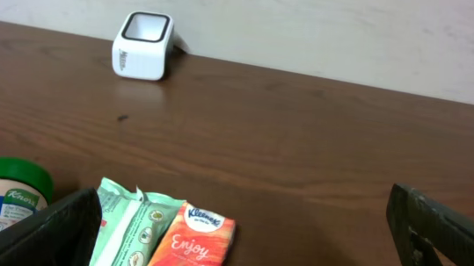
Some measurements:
How far away from the fingertips is the green pack located at x=139, y=212 (millimeters)? A rough figure will do. Number only.

176

How far away from the fingertips is the jar located at x=6, y=183 (millimeters)? A rough figure will do. Number only.

207

